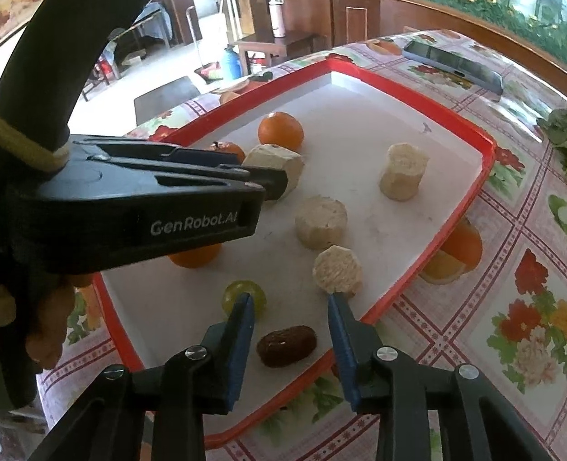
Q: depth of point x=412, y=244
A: I'd estimate 6.4in.
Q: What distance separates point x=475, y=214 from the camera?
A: Estimated at 6.8in.
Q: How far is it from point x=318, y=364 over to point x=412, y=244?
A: 3.8in or so.
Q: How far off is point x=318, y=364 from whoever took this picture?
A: Point x=318, y=364 sits about 4.3in away.
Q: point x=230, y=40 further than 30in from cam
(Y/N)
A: Y
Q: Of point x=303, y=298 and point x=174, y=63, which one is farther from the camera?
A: Point x=174, y=63 is more distant.
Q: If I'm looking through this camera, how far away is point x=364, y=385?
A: About 2.7in.
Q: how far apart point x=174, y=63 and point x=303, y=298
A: Close to 123.6in.
